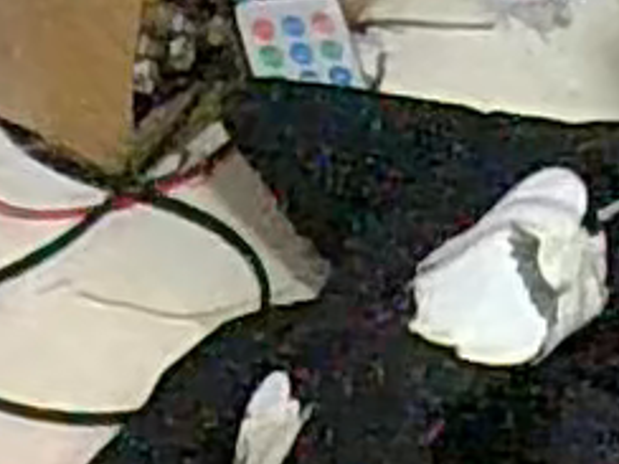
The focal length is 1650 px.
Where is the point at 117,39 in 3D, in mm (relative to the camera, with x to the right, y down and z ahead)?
(-58, -59, 496)

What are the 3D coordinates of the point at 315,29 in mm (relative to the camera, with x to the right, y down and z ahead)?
(2, -67, 544)

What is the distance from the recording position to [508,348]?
0.346 m

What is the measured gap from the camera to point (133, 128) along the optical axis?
51.7 centimetres

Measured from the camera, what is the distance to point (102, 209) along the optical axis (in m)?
0.520

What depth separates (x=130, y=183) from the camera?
53.1 cm

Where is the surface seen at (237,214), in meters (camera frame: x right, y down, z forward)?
(-0.023, -0.006, 0.522)

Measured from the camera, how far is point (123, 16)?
49.1 cm

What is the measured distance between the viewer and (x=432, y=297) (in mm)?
347

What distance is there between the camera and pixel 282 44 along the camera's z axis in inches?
21.10

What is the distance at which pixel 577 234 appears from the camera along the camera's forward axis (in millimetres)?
368

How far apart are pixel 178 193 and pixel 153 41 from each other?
2.02 inches

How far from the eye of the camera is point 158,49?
0.535m
